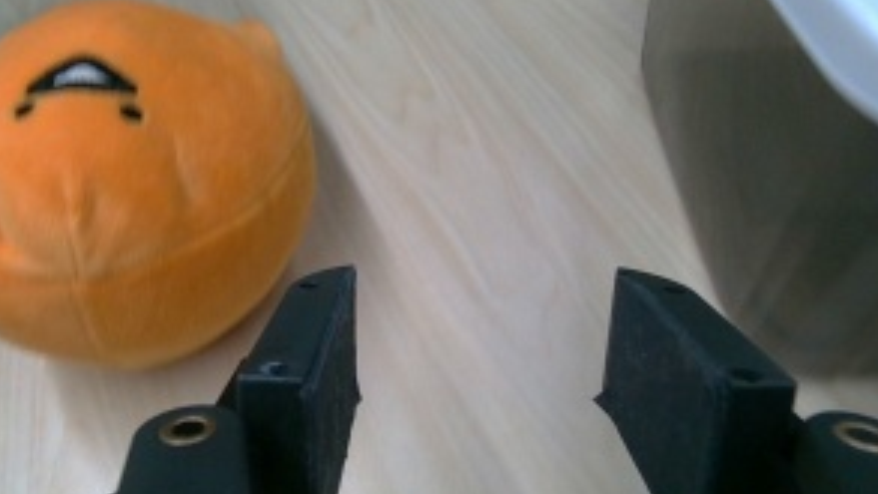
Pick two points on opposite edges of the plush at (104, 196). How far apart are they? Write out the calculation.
Actual size ≈ 11.4 cm
Edge pixels: (76, 356), (140, 0)
Apparent size = √((140 − 76)² + (356 − 0)²) = 362 px
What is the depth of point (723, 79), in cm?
23.0
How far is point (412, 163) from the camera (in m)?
0.303
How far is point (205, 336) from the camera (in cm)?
20.8
